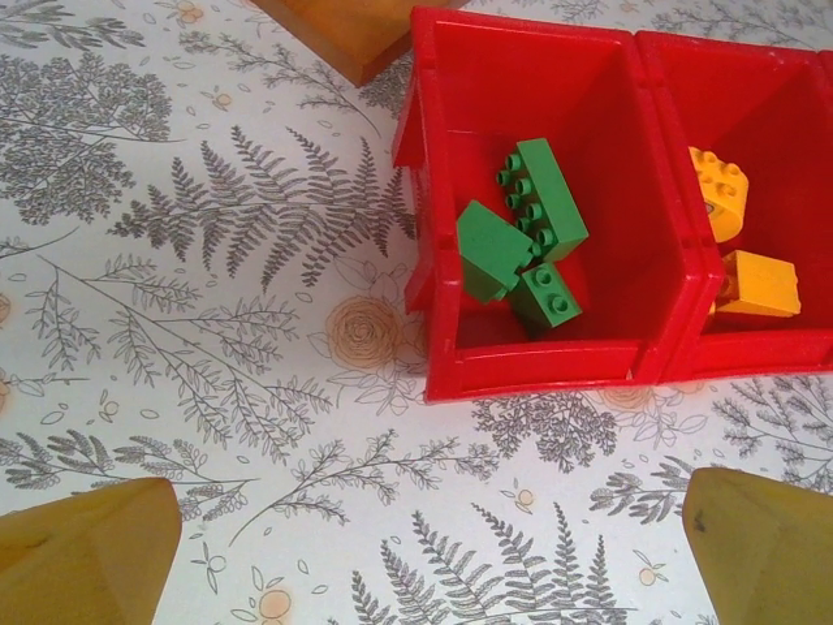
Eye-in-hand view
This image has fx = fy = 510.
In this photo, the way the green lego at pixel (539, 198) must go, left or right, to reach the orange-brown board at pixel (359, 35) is left.
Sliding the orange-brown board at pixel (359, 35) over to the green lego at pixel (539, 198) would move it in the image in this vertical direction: down.
